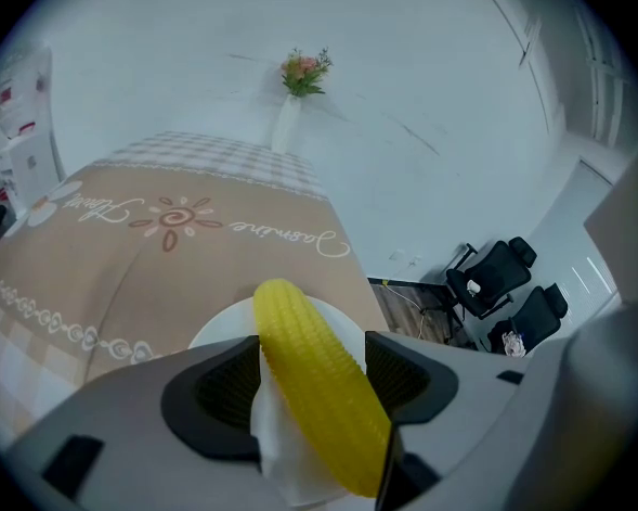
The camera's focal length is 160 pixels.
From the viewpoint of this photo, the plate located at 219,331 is 10.0 cm away.
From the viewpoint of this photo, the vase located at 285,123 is 46.2 cm away.
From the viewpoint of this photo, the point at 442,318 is 139.7 cm away.
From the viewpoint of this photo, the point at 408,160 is 66.4 cm away.
